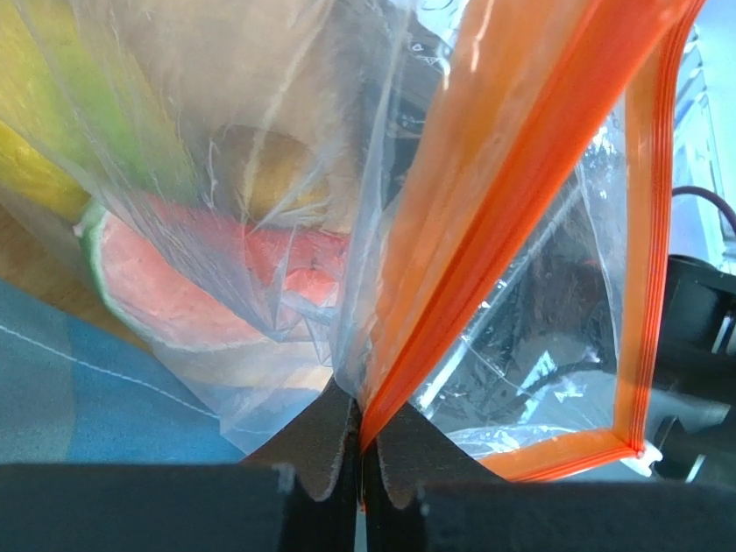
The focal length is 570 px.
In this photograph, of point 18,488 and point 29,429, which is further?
point 29,429

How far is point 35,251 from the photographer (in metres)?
0.24

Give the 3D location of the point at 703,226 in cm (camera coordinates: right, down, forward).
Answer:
(38.5, -5.7, 65.2)

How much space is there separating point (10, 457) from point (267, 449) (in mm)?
108

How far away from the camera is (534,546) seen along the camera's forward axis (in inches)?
1.20

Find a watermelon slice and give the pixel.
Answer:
(192, 279)

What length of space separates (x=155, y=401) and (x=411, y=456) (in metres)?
0.15

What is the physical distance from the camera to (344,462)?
0.08 meters

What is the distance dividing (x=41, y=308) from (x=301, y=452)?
0.497 ft

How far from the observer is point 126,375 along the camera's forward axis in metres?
0.20

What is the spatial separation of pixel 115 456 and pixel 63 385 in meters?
0.03

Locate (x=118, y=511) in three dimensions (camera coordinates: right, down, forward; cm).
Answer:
(-1.4, 1.3, 3.1)

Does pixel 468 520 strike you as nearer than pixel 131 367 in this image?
Yes

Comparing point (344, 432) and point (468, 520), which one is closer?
point (468, 520)

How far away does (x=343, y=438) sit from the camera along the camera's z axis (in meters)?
0.09

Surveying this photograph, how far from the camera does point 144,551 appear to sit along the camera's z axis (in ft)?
0.10

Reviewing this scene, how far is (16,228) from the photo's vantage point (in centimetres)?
23.6

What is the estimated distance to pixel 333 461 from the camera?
0.08 metres
